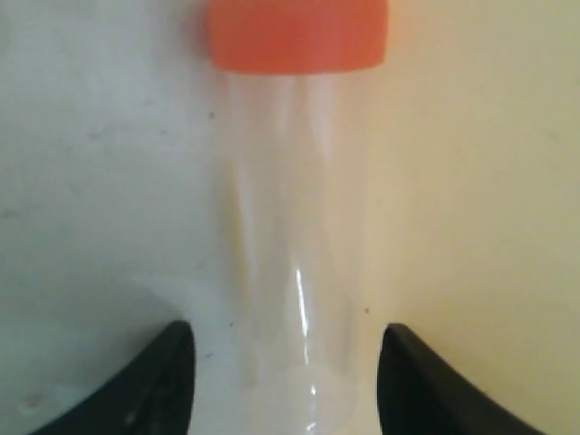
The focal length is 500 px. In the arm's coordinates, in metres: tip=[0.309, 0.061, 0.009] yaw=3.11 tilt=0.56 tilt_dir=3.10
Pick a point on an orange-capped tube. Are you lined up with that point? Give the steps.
Orange-capped tube: at (295, 256)
Where the gripper would land: (268, 337)
Offset right in the picture ≈ 0.006 m
Offset up in the picture ≈ 0.021 m
Picture right, in the arm's axes = (cos(yaw), sin(yaw)) = (cos(3.11), sin(3.11)) = (-1.000, 0.032)
Picture up, in the arm's axes = (-sin(yaw), cos(yaw)) = (-0.032, -1.000)
Move = offset right × picture right + offset up × picture up = 0.006 × (-1.000, 0.032) + 0.021 × (-0.032, -1.000) = (-0.007, -0.021) m
Goal = tip + move = (0.309, 0.061) + (-0.007, -0.021) = (0.302, 0.040) m
Length of the move = √((-0.007)² + (-0.021)²) = 0.022 m
Lined up (within 0.02 m)? 0.022 ≥ 0.02, so no
